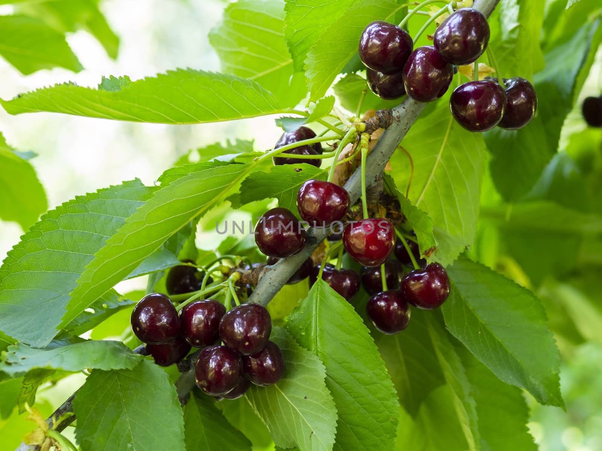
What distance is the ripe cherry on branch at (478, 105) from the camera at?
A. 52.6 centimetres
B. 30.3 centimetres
B
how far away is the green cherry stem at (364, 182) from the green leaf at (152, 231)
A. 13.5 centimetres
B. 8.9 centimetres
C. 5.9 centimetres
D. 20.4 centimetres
B
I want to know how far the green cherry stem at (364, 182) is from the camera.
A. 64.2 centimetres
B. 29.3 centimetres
B
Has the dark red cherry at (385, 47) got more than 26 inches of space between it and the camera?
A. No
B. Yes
A
